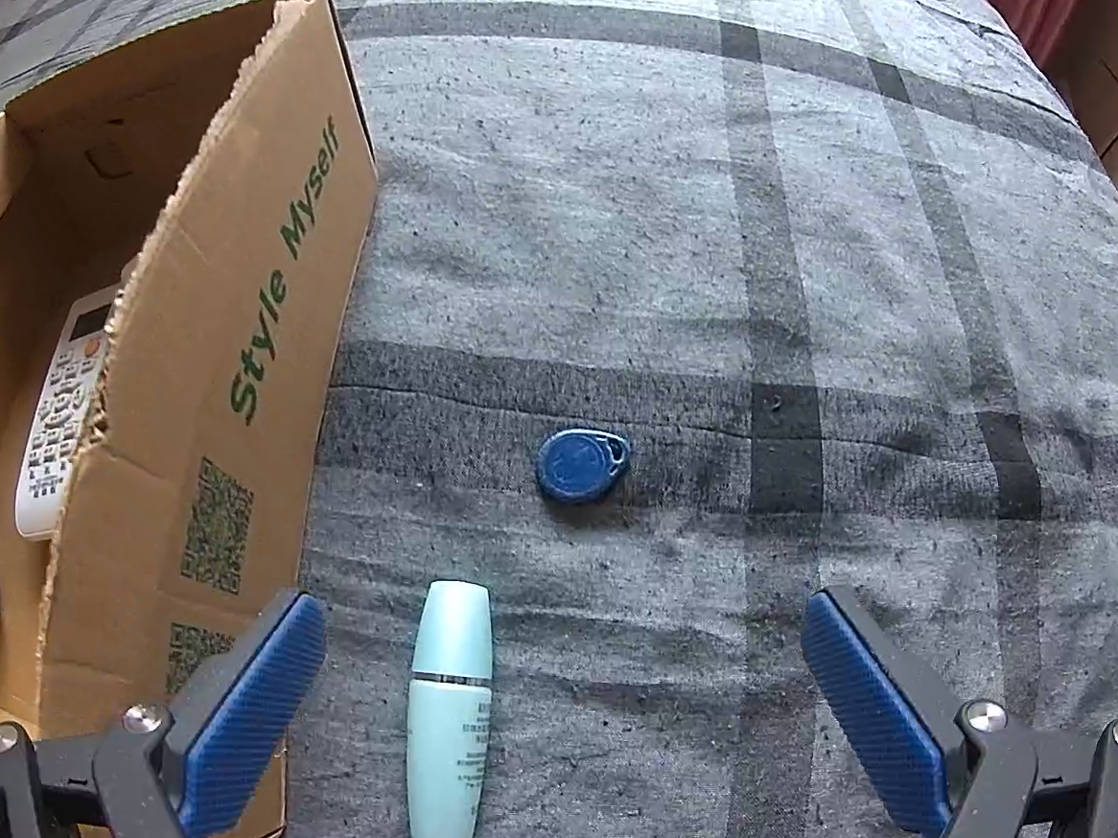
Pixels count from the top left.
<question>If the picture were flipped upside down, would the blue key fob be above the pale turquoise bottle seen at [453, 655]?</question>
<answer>no</answer>
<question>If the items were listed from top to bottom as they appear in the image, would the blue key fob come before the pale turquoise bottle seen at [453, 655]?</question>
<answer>yes</answer>
